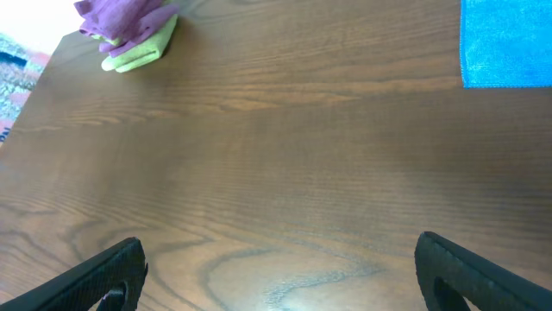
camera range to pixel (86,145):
55.5 cm
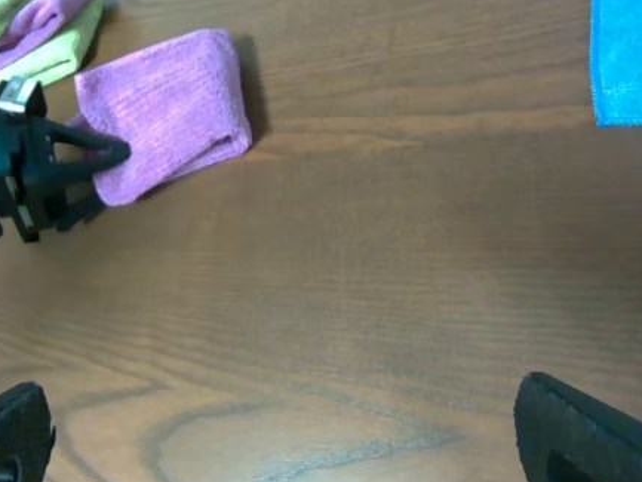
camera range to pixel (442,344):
27.5 cm
